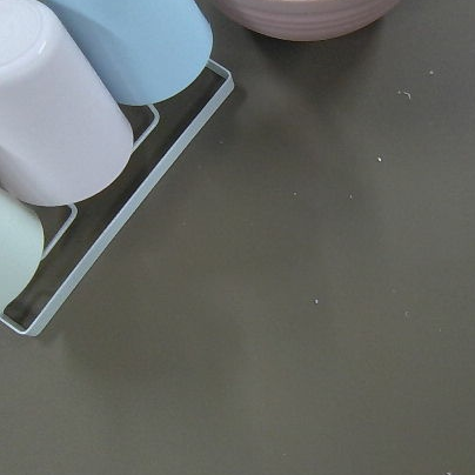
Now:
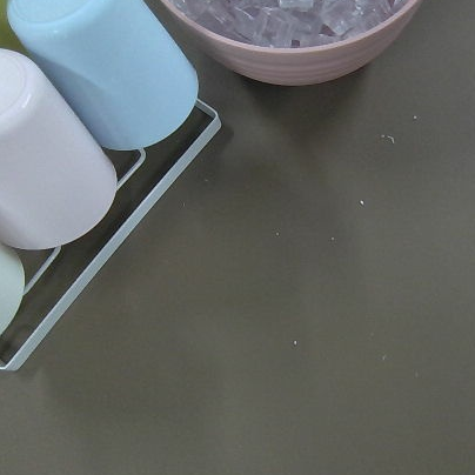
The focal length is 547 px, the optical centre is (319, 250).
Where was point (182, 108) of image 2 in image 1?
[198, 60]
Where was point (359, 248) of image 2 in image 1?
[378, 206]
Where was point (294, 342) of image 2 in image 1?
[315, 301]
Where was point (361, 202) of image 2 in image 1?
[379, 160]
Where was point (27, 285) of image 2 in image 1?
[46, 248]
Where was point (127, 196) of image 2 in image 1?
[143, 159]
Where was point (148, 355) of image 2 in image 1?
[169, 317]
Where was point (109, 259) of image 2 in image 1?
[126, 223]
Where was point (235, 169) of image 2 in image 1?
[250, 130]
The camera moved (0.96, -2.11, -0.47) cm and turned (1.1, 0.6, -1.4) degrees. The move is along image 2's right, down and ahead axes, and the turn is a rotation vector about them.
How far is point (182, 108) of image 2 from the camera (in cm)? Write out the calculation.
In image 1: (198, 60)
Lens distortion: small
Without the rotation = (198, 60) rotated by (-1.1, -0.6, 1.4) degrees = (197, 68)
Disparity in y = 68 − 108 = -40 px
Pixels from centre = 68 − 250 = -182 px
Depth = (focal length × move down − pixels from centre × move ahead) ÷ disparity = (547 × (-2.11) − (-182) × (-0.47)) ÷ (-40) = (-1154.17 − 85.54) ÷ (-40) = -1239.71 ÷ (-40) = 31.0 cm
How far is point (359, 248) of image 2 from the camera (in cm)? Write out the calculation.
In image 1: (378, 206)
Lens distortion: small
Without the rotation = (378, 206) rotated by (-1.1, -0.6, 1.4) degrees = (373, 218)
Disparity in y = 218 − 248 = -30 px
Pixels from centre = 218 − 250 = -32 px
Depth = (focal length × move down − pixels from centre × move ahead) ÷ disparity = (547 × (-2.11) − (-32) × (-0.47)) ÷ (-30) = (-1154.17 − 15.04) ÷ (-30) = -1169.21 ÷ (-30) = 39.0 cm
